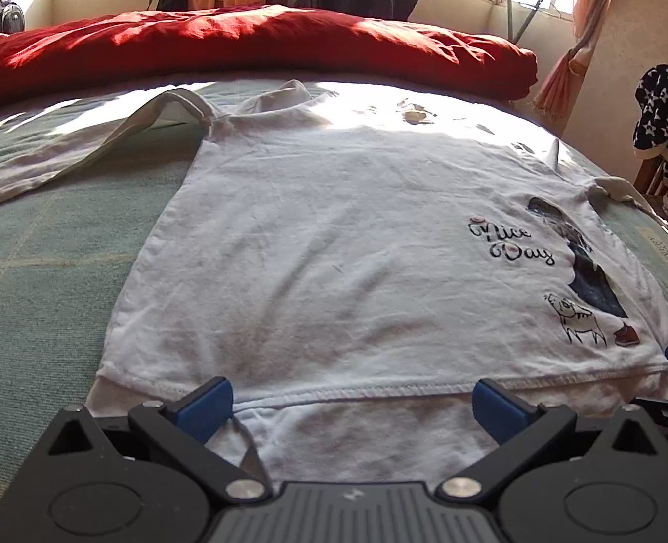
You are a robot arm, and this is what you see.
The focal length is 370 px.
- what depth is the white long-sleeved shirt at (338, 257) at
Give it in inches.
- about 8.9 inches
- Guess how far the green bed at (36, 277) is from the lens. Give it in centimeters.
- about 17.7 centimeters
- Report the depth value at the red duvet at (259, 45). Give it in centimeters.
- about 63.9 centimeters
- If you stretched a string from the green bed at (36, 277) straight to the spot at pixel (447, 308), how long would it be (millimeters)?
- about 256 millimeters
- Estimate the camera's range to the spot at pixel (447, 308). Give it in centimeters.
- about 20.6 centimeters
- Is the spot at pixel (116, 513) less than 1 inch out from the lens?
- no
